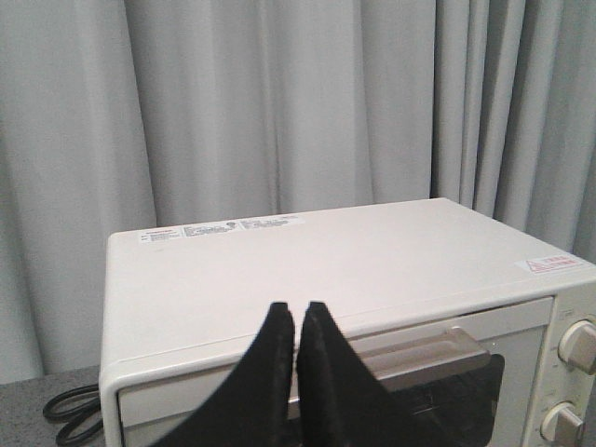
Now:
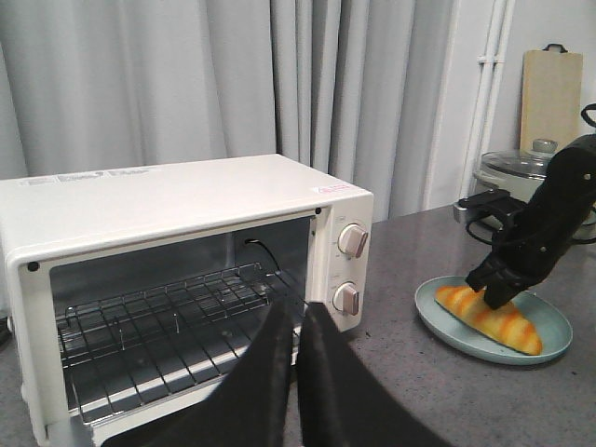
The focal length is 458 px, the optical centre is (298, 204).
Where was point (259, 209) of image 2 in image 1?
[447, 300]
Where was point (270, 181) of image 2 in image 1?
[448, 244]
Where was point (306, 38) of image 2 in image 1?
[480, 47]
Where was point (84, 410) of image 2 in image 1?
out of view
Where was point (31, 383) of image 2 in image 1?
out of view
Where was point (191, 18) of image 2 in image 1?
[342, 30]
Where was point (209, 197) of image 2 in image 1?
[369, 272]
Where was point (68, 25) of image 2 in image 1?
[205, 47]
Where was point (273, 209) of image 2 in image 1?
[469, 303]
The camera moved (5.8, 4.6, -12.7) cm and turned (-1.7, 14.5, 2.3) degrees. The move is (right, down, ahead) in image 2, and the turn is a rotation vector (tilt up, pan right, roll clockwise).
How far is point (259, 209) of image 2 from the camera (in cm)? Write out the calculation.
In image 1: (447, 300)
Lens distortion: small
Corrected for the turn = (447, 300) rotated by (1.7, -14.5, -2.3) degrees = (329, 278)
Parallax in x = 329 - 259 = 70 px
Pixels from centre = 329 - 298 = 31 px
Depth = (focal length * move right - pixels from centre * move ahead) / parallax = (458 * 5.8 - 31 * (-12.7)) / 70 = (2656.4 - (-393.7)) / 70 = 3050.1 / 70 = 43.6 cm
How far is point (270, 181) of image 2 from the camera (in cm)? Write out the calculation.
In image 1: (448, 244)
Lens distortion: small
Corrected for the turn = (448, 244) rotated by (1.7, -14.5, -2.3) degrees = (328, 225)
Parallax in x = 328 - 270 = 58 px
Pixels from centre = 328 - 298 = 30 px
Depth = (focal length * move right - pixels from centre * move ahead) / parallax = (458 * 5.8 - 30 * (-12.7)) / 58 = (2656.4 - (-381)) / 58 = 3037.4 / 58 = 52.4 cm
